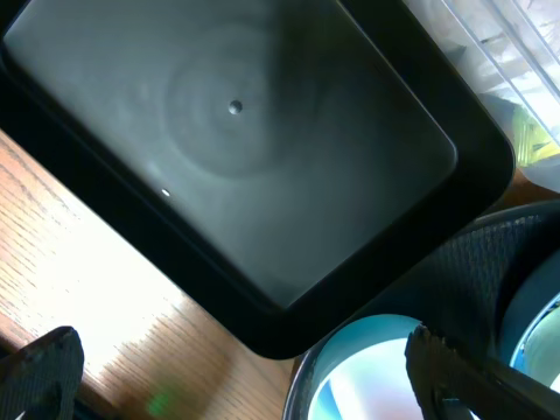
gripper advance to level with the shallow black bin @ <218, 152>: 161 millimetres
the shallow black bin @ <218, 152> lateral offset from jaws: 17 millimetres left
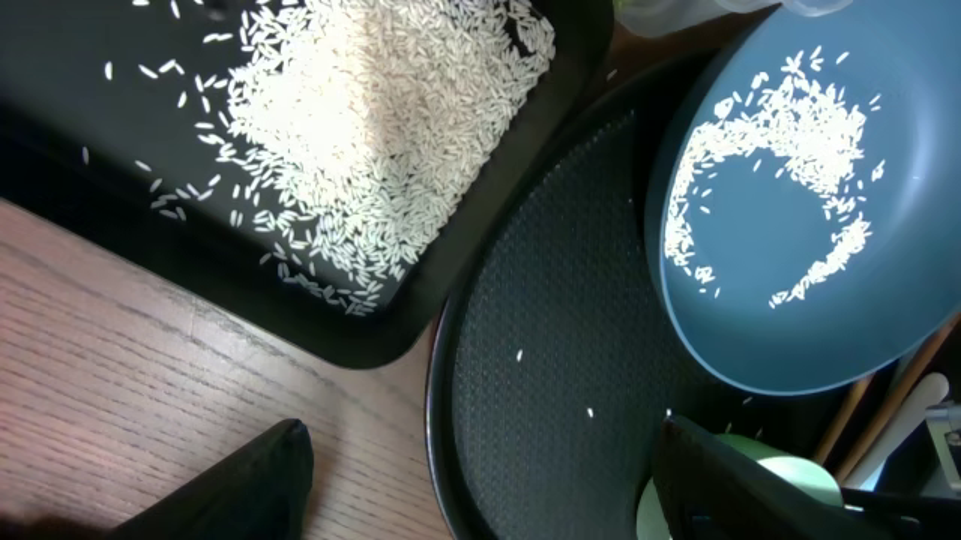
gripper advance to level with the shallow black tray @ <90, 195>: 115 millimetres
the shallow black tray @ <90, 195> lateral offset from jaws: 156 millimetres left
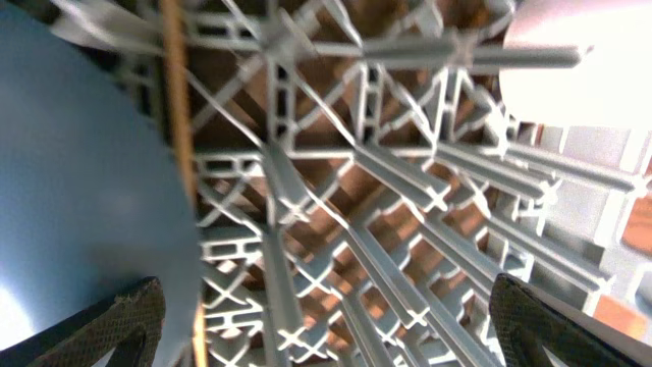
gripper advance to level with the bowl @ <83, 204>: 6 millimetres
the rack lattice @ <409, 174> lateral offset from jaws: 36 millimetres right
